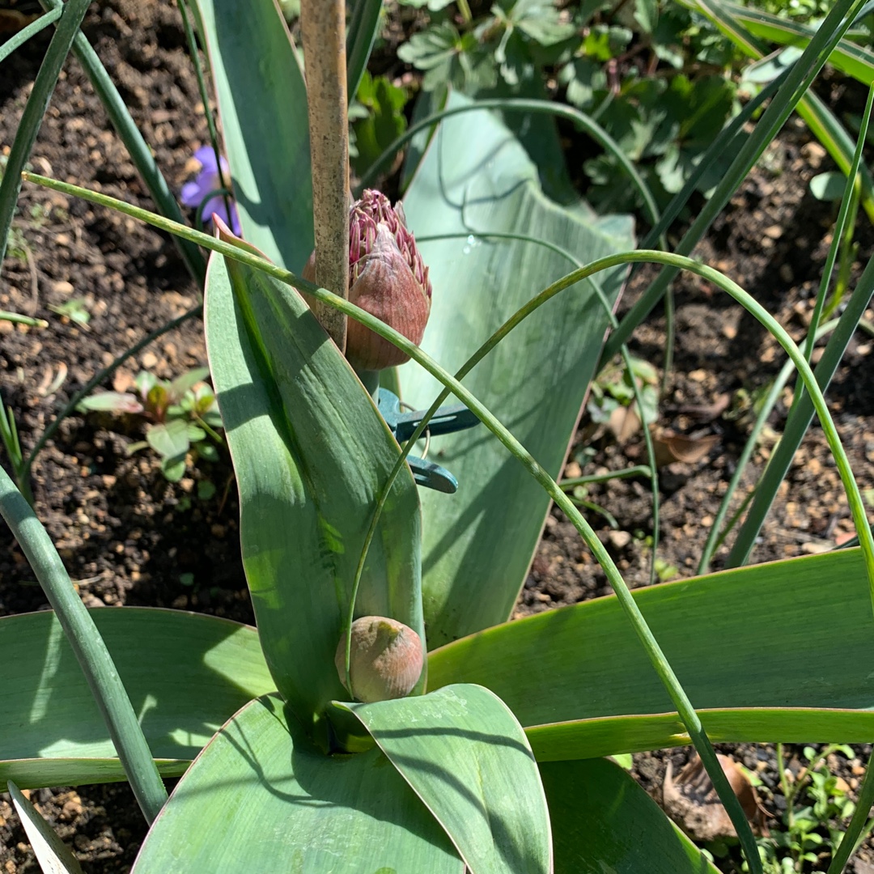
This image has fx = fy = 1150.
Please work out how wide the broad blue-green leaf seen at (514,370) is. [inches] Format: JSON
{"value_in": 4.3}

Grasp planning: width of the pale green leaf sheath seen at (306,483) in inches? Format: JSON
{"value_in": 2.9}

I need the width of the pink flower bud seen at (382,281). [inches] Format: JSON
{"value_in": 2.1}

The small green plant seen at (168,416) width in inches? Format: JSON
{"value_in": 3.2}

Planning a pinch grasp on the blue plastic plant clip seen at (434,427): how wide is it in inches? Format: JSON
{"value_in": 1.4}

